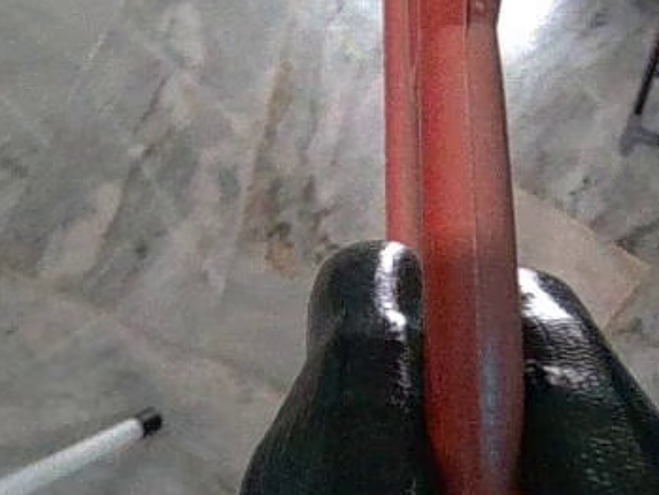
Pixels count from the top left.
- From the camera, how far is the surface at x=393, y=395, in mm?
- 63 mm
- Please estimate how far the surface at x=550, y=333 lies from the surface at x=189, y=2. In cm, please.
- 145.1 cm
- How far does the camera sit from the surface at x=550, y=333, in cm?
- 6.9 cm
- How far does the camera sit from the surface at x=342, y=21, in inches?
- 55.3 in
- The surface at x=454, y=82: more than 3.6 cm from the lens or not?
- yes
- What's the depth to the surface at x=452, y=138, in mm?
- 71 mm
